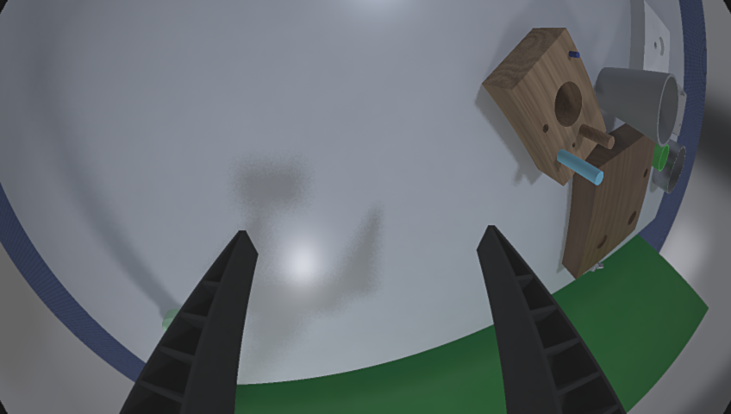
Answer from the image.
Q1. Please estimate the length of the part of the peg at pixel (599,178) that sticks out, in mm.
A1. 47

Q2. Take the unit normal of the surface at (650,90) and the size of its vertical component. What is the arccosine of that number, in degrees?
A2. 83

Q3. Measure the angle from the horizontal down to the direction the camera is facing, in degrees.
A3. 58

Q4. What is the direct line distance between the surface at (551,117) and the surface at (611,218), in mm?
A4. 234

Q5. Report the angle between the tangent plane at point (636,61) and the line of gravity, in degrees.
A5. 0

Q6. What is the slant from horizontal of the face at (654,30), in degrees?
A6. 0

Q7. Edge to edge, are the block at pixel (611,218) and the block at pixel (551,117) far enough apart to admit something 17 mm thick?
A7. yes

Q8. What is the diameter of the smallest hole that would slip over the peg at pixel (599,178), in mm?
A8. 12

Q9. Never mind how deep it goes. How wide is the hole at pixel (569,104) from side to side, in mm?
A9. 40

